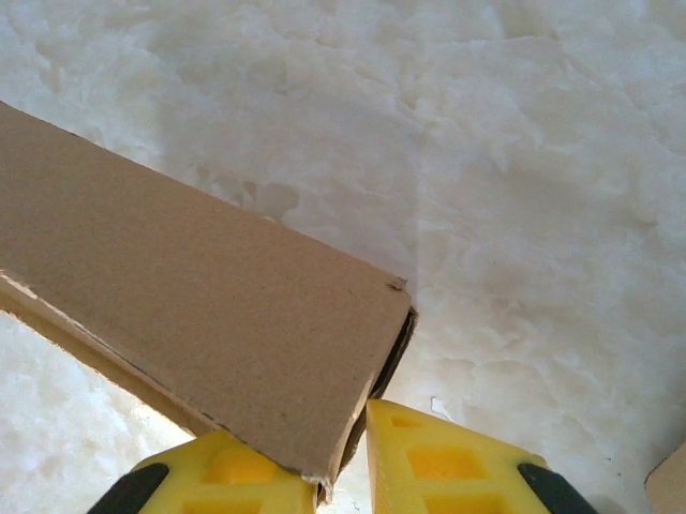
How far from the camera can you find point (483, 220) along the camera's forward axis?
24.7 cm

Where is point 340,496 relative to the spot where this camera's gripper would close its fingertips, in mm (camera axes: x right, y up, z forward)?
(-2, -94, 138)

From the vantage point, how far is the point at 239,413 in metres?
0.07

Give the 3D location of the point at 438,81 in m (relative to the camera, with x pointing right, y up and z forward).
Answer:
(0.061, 0.115, 0.268)

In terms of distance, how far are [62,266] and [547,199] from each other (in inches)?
9.41

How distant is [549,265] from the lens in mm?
237

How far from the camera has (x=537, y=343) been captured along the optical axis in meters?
0.23

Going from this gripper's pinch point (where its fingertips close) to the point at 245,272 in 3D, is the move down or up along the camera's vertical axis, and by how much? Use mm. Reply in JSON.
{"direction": "up", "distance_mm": 33}

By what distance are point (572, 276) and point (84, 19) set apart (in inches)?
15.47

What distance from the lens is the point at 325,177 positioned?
26.8cm

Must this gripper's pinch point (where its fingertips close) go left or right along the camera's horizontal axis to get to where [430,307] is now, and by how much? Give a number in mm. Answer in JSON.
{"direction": "right", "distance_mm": 49}

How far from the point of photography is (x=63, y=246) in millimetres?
93

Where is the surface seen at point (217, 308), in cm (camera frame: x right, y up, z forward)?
(-2.5, -1.0, 8.5)

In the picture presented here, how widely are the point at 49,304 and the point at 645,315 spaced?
263 millimetres

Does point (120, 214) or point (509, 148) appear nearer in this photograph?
point (120, 214)

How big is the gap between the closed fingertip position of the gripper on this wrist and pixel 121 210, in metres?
0.07

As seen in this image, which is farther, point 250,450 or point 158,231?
point 158,231

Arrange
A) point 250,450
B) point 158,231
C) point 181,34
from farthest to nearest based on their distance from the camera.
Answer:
point 181,34 > point 158,231 > point 250,450

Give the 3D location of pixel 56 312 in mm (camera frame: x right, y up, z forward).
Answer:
(-58, -10, 84)

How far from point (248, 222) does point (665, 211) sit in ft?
0.79

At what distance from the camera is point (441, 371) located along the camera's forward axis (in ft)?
0.77

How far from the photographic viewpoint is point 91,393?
10.43 inches

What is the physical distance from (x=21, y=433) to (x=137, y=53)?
273mm

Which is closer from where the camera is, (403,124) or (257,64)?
(403,124)

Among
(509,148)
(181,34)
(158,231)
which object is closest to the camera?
(158,231)

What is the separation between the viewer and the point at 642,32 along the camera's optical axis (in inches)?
9.96

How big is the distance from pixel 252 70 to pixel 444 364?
231 millimetres
